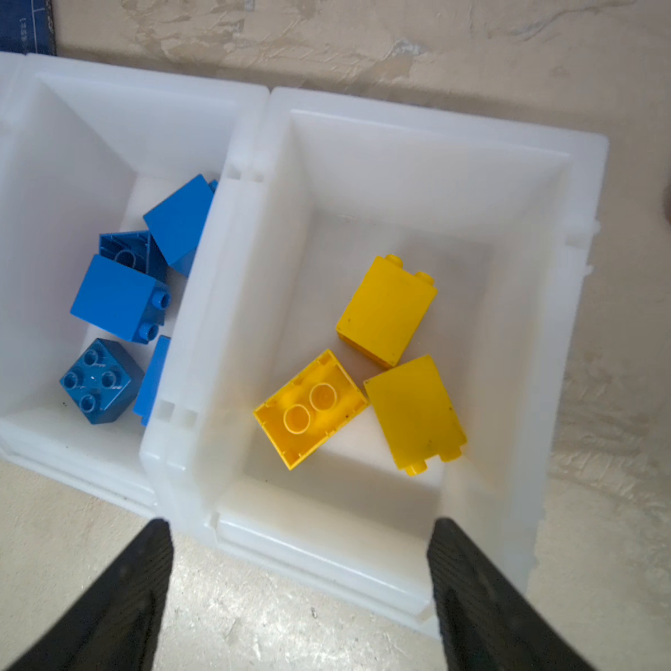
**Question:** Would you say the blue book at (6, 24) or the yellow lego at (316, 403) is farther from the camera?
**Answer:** the blue book

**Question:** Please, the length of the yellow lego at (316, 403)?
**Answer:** around 2 in

